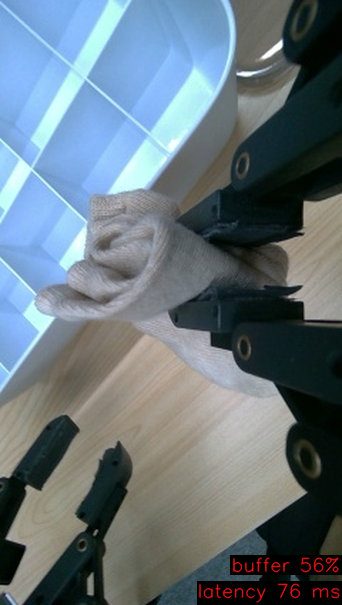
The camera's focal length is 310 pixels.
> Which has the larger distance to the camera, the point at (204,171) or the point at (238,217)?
point at (204,171)
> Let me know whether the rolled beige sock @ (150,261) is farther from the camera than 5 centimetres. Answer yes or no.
yes
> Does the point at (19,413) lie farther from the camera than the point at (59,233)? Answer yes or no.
yes
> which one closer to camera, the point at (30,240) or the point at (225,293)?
point at (225,293)
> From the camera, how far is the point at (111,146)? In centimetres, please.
23.1
